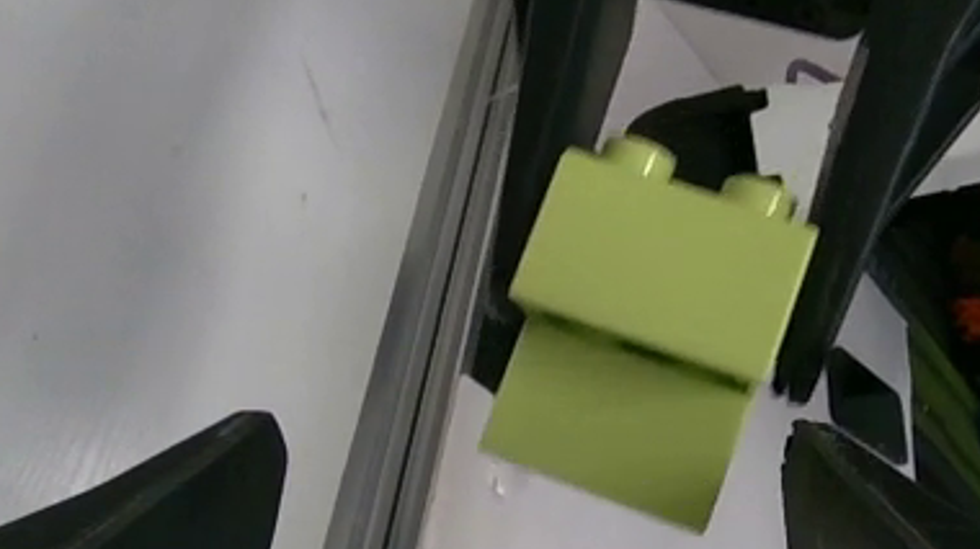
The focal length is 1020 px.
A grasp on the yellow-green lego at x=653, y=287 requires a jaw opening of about 3.1 cm.
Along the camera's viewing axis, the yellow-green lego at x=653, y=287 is 11.9 cm out.
